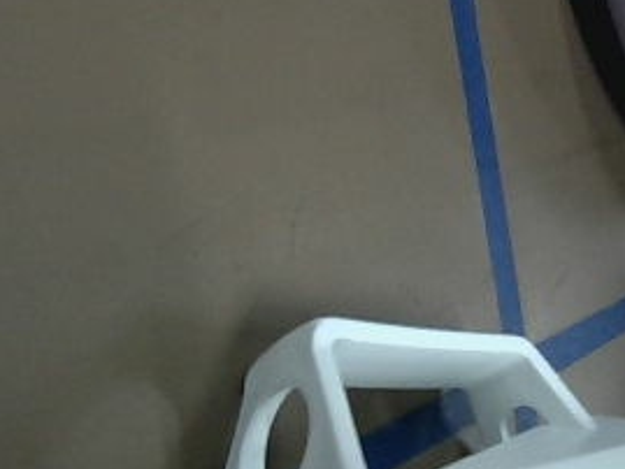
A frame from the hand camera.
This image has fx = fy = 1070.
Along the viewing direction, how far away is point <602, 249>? About 297 mm
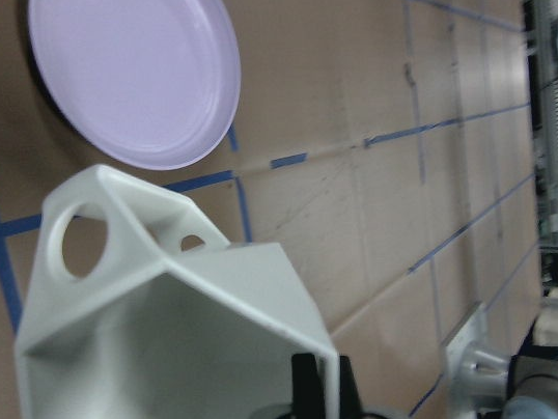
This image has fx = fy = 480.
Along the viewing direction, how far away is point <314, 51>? About 612 mm
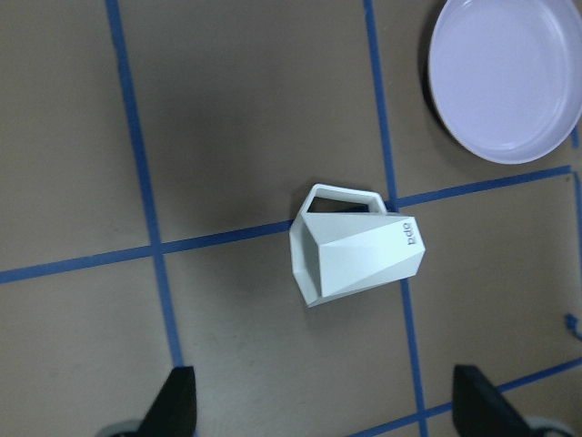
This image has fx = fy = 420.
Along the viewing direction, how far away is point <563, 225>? About 503 mm
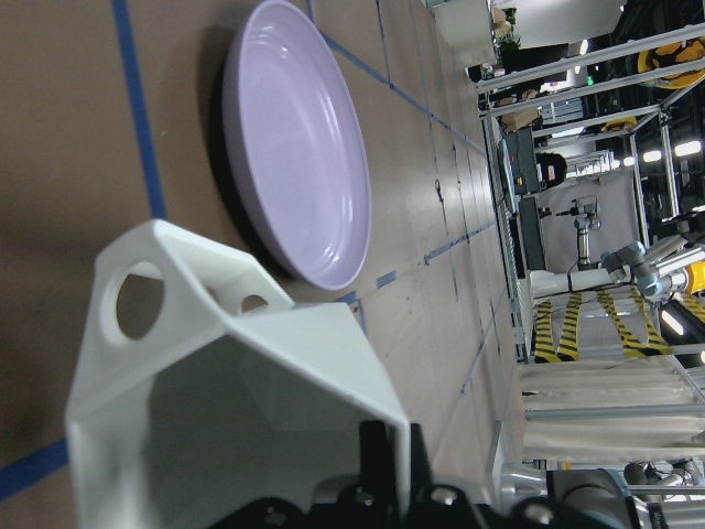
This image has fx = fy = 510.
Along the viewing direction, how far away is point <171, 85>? About 263 mm
